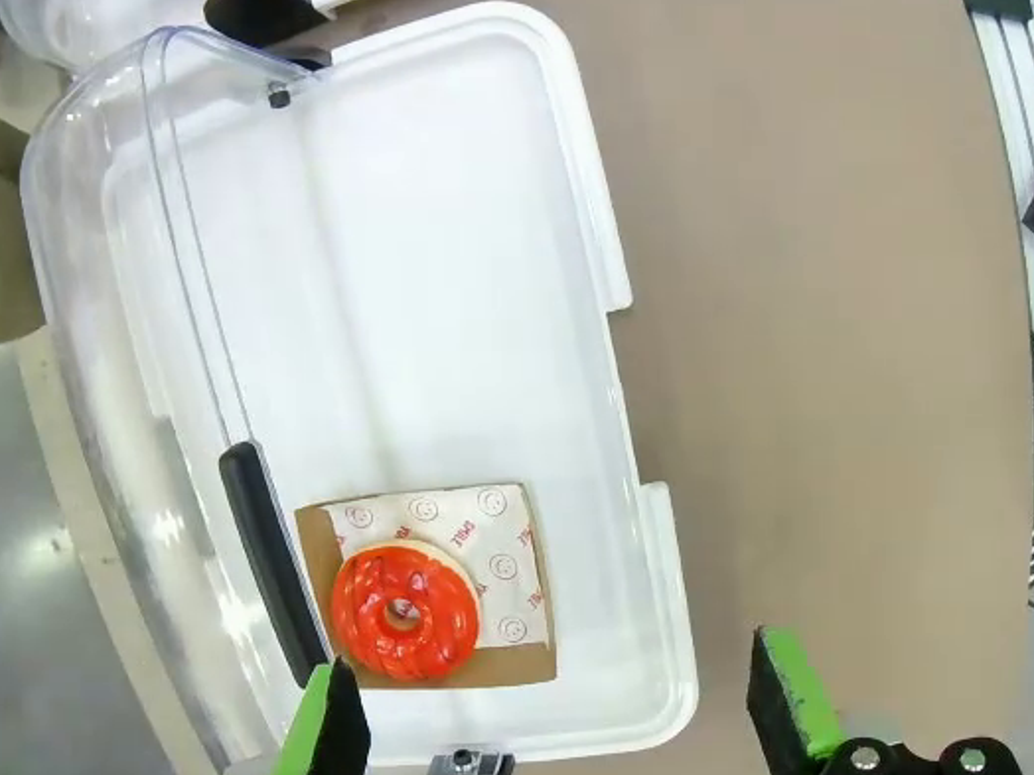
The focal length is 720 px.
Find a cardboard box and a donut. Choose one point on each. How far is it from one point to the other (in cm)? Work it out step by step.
Cardboard box: at (498, 667), depth ≈ 43.9 cm
Donut: at (405, 602), depth ≈ 42.1 cm
Difference across the image ≈ 7.2 cm
Depth difference = 43.9 - 42.1 = 1.8 cm
Straight-line distance = √(difference across the image² + depth difference²) = √(7.2² + 1.8²) = 7.4 cm
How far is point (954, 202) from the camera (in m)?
0.335
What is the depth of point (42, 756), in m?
1.822
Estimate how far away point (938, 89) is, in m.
0.317
